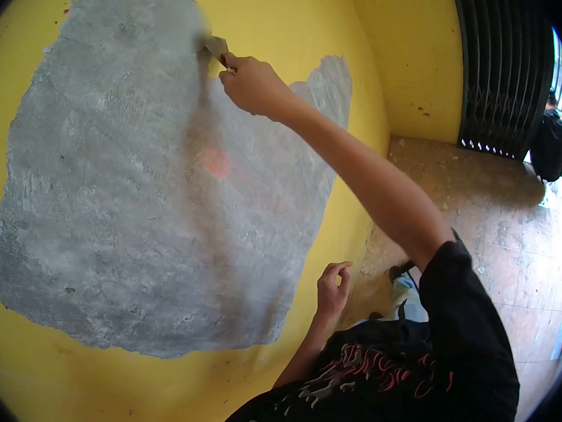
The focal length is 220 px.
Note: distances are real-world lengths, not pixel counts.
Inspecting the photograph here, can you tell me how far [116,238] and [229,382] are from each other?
51.3 cm

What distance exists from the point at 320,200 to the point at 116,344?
653mm

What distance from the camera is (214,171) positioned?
339mm

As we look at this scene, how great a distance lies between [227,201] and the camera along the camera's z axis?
1.233ft

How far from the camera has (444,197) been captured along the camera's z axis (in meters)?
1.33

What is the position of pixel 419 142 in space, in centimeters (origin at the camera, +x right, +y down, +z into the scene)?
(121.5, -59.0, 153.6)

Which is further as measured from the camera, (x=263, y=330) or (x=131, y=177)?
(x=263, y=330)

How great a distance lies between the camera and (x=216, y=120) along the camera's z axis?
323 mm

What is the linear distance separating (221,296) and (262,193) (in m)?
0.23

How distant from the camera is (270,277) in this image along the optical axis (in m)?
0.53

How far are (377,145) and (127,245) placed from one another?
1964 mm

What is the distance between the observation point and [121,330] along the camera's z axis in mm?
226

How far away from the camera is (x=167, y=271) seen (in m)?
0.29

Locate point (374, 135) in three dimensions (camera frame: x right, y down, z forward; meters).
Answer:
(0.844, -0.664, 1.717)

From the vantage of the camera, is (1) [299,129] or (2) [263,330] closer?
(1) [299,129]

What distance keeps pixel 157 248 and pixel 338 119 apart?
0.73 metres

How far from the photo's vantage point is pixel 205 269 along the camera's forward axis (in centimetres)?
35.9

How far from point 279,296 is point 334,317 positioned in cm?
20.7

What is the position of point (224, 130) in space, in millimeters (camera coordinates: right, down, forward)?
(-96, -139, 343)

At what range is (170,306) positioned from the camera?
30.3 centimetres
